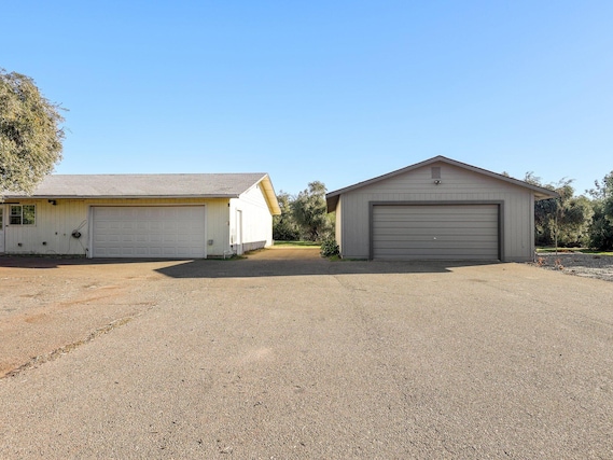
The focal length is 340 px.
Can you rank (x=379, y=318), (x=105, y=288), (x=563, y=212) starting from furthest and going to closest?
(x=563, y=212) > (x=105, y=288) > (x=379, y=318)

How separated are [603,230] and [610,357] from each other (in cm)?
2364

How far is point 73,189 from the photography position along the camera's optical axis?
15896 millimetres

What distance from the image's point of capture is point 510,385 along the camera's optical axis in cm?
292

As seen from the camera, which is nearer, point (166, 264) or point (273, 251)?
point (166, 264)

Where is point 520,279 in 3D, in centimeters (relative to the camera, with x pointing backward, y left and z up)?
(-881, -568, -131)

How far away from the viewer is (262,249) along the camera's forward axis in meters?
21.2

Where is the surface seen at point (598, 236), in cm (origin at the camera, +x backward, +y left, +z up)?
(-2162, -1906, -43)

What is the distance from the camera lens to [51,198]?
14909 millimetres

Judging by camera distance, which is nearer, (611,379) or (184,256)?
(611,379)

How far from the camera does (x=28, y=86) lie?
30.1ft

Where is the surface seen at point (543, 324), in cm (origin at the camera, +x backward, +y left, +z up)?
(-473, -338, -135)

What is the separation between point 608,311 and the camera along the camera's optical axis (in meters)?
5.38

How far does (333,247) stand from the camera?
51.6 ft

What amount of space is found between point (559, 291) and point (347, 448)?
23.9ft

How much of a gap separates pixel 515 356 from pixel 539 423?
140 cm

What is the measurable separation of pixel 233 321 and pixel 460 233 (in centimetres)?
1078

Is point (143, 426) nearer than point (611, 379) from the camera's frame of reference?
Yes

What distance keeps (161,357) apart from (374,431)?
244cm

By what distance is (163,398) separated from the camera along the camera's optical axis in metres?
2.76

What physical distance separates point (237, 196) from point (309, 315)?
10002mm

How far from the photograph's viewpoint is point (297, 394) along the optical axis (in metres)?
2.78

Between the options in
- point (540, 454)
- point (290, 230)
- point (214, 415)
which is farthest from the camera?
point (290, 230)
